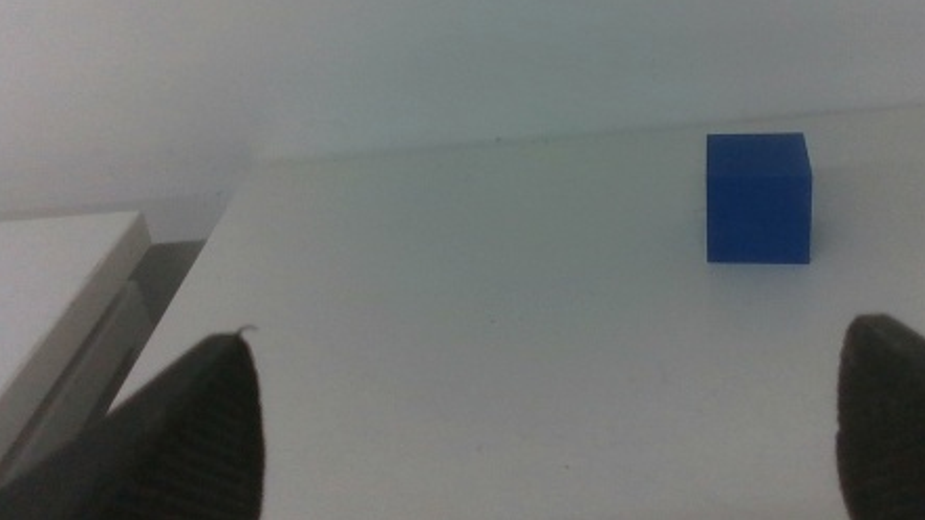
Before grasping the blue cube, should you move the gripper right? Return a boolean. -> True
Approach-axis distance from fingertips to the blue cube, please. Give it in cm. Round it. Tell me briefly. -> 33 centimetres forward.
